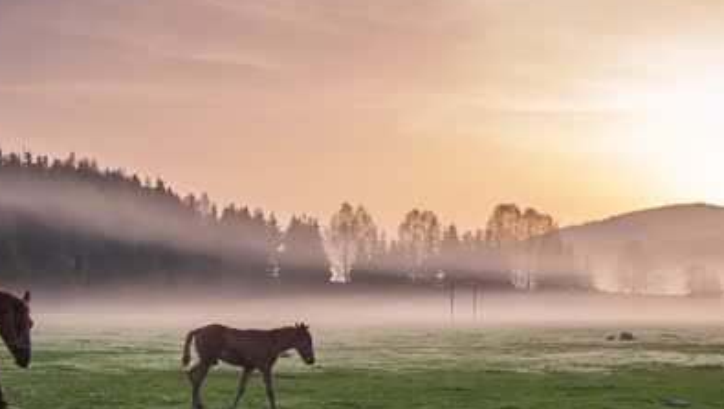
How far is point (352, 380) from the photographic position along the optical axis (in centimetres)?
3608

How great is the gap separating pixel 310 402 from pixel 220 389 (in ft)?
17.7

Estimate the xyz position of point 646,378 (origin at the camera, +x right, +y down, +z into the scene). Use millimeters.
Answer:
(13976, 8703, 39908)

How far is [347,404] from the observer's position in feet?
88.4

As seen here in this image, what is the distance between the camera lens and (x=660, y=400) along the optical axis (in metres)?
30.2

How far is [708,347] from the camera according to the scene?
66.9 metres

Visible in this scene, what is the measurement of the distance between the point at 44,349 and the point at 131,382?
77.4ft

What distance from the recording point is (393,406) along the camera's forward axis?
2670cm

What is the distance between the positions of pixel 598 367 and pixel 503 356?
9.05m

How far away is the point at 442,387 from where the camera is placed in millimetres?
33793

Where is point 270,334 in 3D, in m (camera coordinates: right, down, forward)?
(-2.69, 3.81, 22.77)

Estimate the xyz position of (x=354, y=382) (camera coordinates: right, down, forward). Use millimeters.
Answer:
(-383, 8004, 35210)

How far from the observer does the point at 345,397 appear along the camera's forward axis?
1147 inches

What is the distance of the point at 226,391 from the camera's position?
1185 inches

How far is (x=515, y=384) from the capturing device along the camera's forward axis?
118ft
